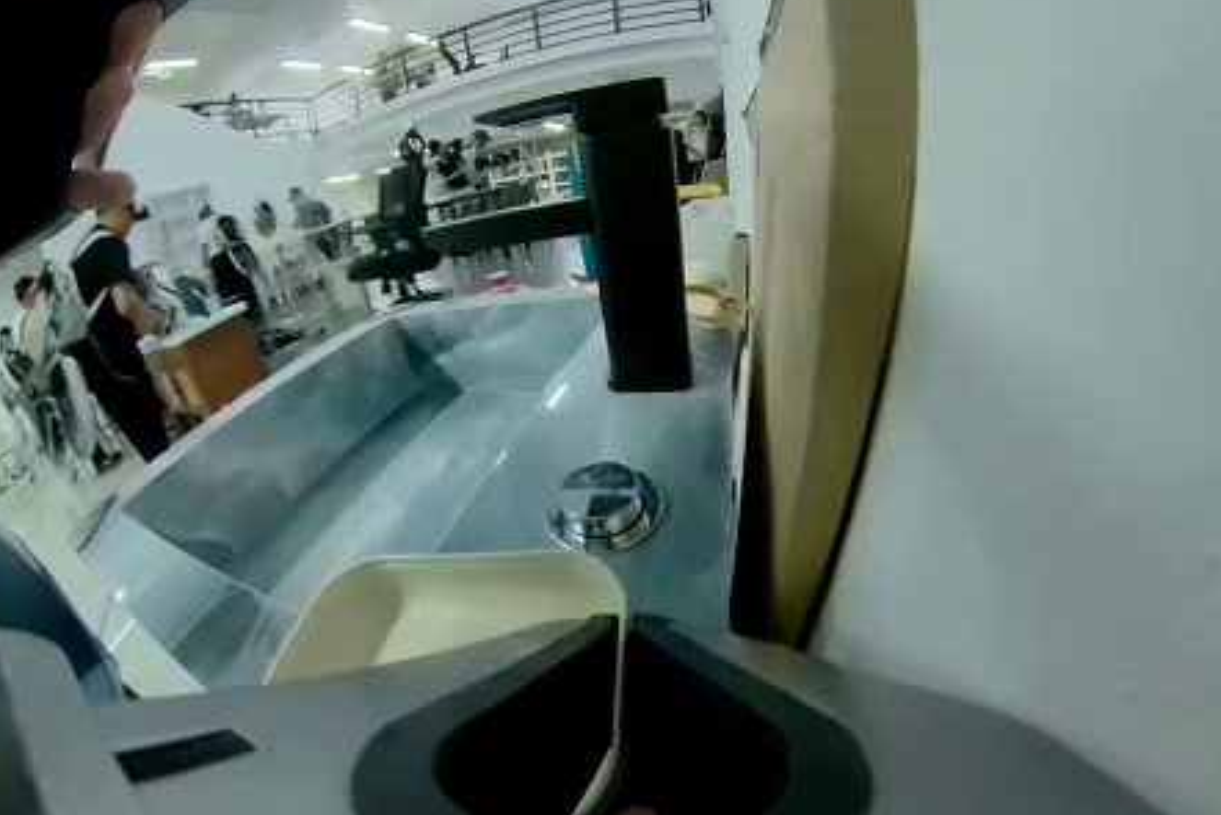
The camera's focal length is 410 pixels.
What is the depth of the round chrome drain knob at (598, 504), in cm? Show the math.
True size ≈ 4.5 cm
Opposite edges: (559, 491), (656, 524)
Size in the image = √((656 - 559)² + (524 - 491)²) = 102 px
Depth = focal length × true size / size in the image = 410 × 4.5 / 102 = 18.1 cm
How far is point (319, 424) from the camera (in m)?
0.434
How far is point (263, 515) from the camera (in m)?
0.356
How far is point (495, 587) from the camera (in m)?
0.155
